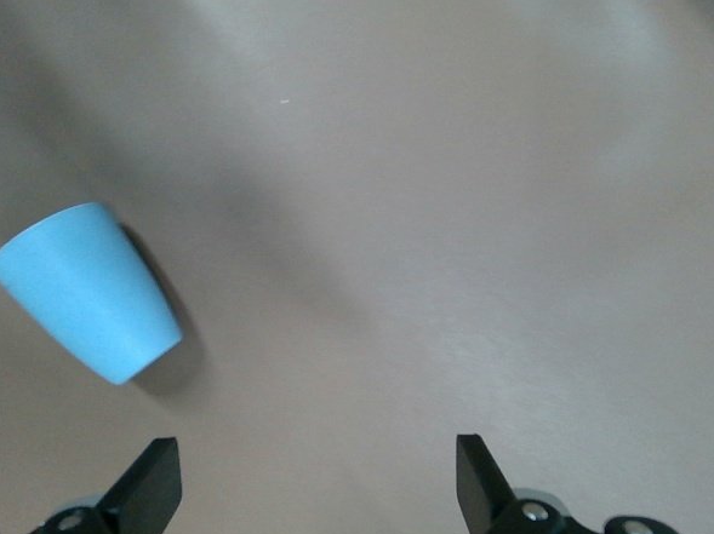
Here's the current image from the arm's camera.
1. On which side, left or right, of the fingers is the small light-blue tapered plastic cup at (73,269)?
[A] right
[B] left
B
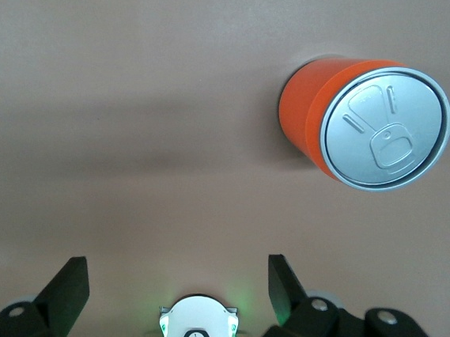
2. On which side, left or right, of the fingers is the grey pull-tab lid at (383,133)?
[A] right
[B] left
A
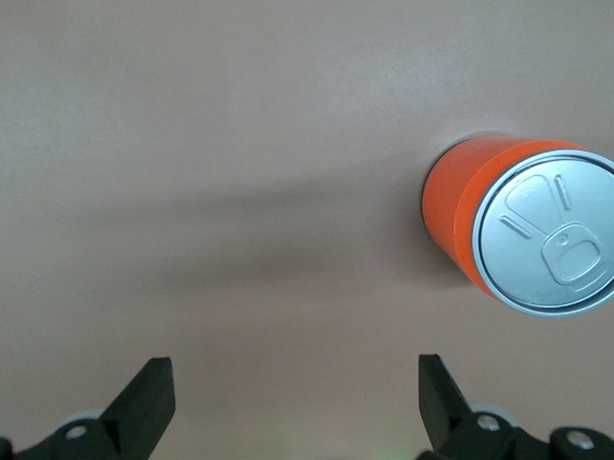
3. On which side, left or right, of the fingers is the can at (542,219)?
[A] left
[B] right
B
